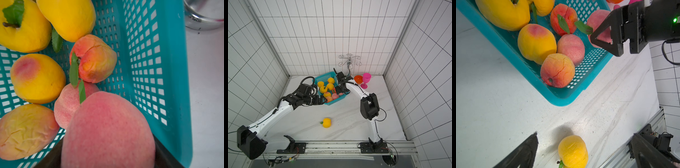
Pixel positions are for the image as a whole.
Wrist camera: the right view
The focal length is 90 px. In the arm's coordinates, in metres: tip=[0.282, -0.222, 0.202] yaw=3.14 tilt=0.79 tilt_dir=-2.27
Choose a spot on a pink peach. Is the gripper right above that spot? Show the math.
Pink peach: pixel (596, 19)
Spot straight below the gripper: (543, 111)
Error right in the image ≈ 0.075 m
Error up in the image ≈ 0.191 m
Image right, in the arm's axes = (cos(yaw), sin(yaw)) = (cos(3.14), sin(3.14)) = (-1.000, 0.002)
Image up, in the arm's axes = (-sin(yaw), cos(yaw)) = (-0.002, -1.000)
Move = error right × image right + error up × image up = 0.075 × (-1.000, 0.002) + 0.191 × (-0.002, -1.000) = (-0.075, -0.191) m
Target = tip + move = (0.282, -0.222) + (-0.075, -0.191) = (0.207, -0.413) m
Length of the move = √((-0.075)² + (-0.191)²) = 0.205 m
Lined up (within 0.02 m)? 0.205 ≥ 0.02, so no
